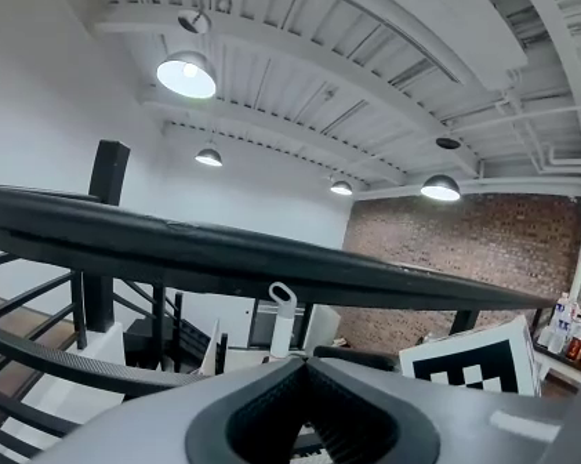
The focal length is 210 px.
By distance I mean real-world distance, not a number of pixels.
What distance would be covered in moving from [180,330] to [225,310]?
1.495 m

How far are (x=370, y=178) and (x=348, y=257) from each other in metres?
6.226

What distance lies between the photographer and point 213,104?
3.319 m

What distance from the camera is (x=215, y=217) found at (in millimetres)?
5037

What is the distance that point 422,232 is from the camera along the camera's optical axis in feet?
12.439

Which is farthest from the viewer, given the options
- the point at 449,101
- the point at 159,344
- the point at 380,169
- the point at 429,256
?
the point at 380,169

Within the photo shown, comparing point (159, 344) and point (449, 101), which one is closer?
point (449, 101)

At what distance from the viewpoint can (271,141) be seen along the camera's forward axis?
4955mm

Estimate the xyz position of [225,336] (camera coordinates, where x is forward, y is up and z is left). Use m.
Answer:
(4.087, -2.246, 1.446)

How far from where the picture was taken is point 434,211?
3.637 m

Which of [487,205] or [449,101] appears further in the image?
[487,205]

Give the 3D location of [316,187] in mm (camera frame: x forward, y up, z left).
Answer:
(5861, 1282, -734)

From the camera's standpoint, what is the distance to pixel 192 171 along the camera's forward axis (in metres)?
4.794

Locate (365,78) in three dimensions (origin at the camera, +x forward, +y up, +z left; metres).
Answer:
(2.007, 1.741, -0.798)

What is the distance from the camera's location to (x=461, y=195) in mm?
3095

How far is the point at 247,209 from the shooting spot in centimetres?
528.1

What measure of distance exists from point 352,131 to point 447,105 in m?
1.761

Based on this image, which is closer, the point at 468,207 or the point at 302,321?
the point at 468,207

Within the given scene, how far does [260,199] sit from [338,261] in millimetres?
5240

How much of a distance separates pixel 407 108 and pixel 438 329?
3.498 meters

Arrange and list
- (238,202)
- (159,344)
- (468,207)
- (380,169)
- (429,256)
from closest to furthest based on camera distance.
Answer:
1. (159,344)
2. (468,207)
3. (429,256)
4. (380,169)
5. (238,202)

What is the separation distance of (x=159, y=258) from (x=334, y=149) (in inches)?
170.83

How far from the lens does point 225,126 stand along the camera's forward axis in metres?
4.471
